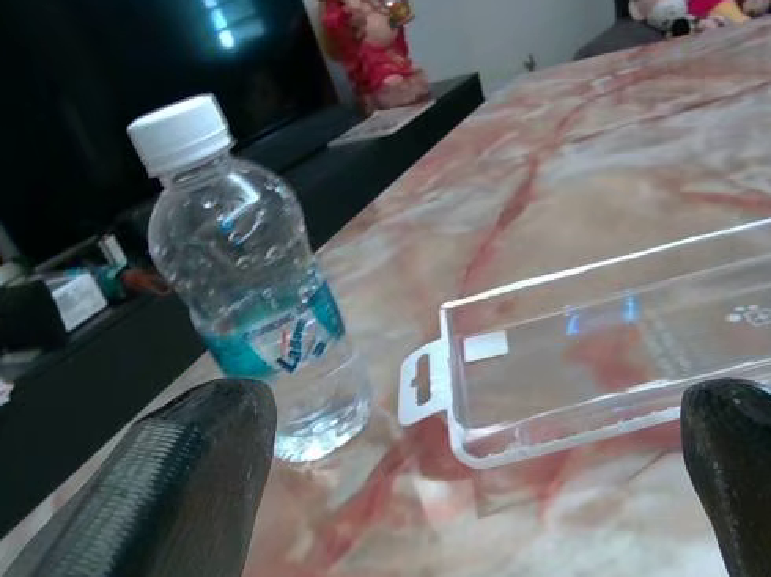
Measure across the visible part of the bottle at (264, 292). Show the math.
True span ≈ 13.1 cm
Endpoints: (150, 113), (355, 433)
Apparent span = sqrt((355 - 150)^2 + (433 - 113)^2) = 380 px
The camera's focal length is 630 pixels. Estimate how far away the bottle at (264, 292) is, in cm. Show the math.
Distance = focal length * true span / apparent span = 630 * 13.1 / 380 = 21.7 cm
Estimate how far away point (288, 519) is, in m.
0.219
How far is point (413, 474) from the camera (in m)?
0.219
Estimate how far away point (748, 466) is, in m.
0.080
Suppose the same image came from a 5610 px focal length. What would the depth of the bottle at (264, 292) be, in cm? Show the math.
Distance = focal length * true span / apparent span = 5610 * 13.1 / 380 = 193.4 cm
